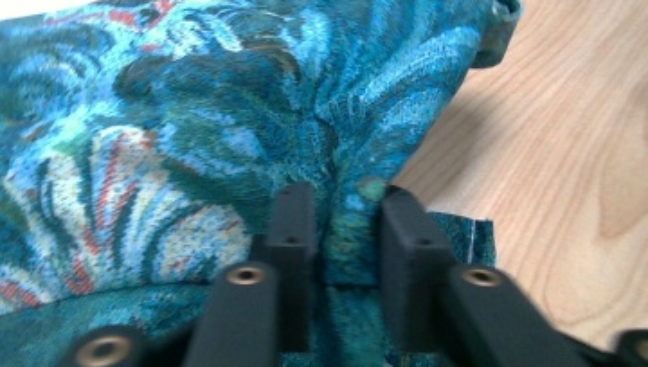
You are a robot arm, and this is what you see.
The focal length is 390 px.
Q: Please report the distance between the lens and pixel (65, 301). (in m) Roughly is fine. Return JSON.
A: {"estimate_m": 0.09}
Q: Which is farther away in this picture, pixel (254, 80) or pixel (589, 330)? Return JSON.
A: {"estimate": "pixel (589, 330)"}
Q: Is it pixel (504, 261) or pixel (355, 76) that's closer to the camera? Return JSON.
A: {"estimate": "pixel (355, 76)"}
Q: Which is further off, pixel (526, 76) or pixel (584, 4)? Return JSON.
A: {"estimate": "pixel (584, 4)"}
Q: Between pixel (65, 301) and pixel (355, 76), how far is it? (in m) Roughly is fine. Return JSON.
A: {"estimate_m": 0.09}
Q: Measure pixel (584, 4) to pixel (254, 80), straight line. (in m) Roughly is fine. Return JSON.
A: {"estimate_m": 0.24}
